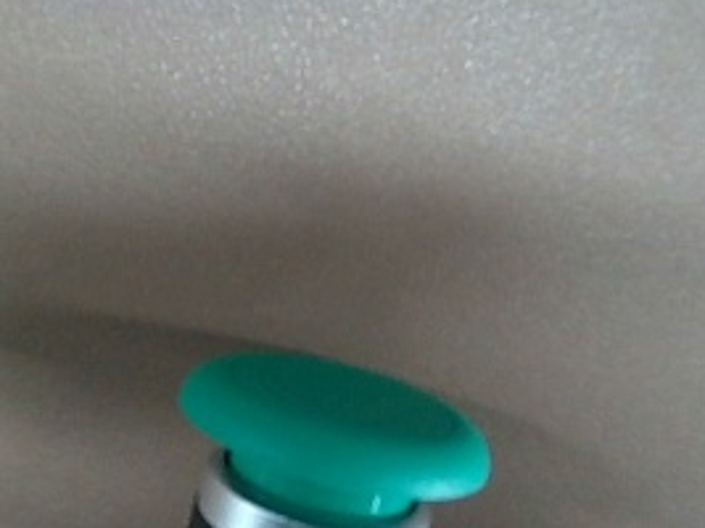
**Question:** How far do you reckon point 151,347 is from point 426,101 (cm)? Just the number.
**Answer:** 5.0

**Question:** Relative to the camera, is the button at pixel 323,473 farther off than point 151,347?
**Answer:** nope

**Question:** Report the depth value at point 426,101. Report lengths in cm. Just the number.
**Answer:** 13.9

